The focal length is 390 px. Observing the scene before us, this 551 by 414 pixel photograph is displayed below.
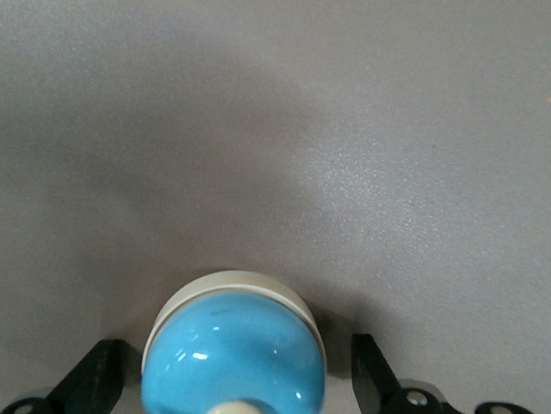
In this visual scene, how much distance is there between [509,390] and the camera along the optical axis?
0.15 m

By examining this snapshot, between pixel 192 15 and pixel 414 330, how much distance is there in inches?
5.30

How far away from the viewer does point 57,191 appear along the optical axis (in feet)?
0.43

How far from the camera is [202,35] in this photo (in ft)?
0.41

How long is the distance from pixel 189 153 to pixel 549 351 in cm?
15.2

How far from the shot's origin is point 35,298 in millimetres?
135

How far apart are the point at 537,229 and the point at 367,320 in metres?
0.07

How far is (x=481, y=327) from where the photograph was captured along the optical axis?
0.483 feet

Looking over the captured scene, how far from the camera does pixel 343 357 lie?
146 mm

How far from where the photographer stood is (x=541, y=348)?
15.0cm

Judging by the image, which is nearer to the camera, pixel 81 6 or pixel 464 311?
pixel 81 6

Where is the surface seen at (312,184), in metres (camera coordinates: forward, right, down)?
(0.136, 0.013, -0.008)

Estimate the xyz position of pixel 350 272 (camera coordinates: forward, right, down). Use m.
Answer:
(0.141, 0.027, 0.023)

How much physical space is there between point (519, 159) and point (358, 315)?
7.9cm

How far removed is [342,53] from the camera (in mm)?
130

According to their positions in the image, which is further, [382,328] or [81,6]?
[382,328]

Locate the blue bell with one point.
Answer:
(234, 370)
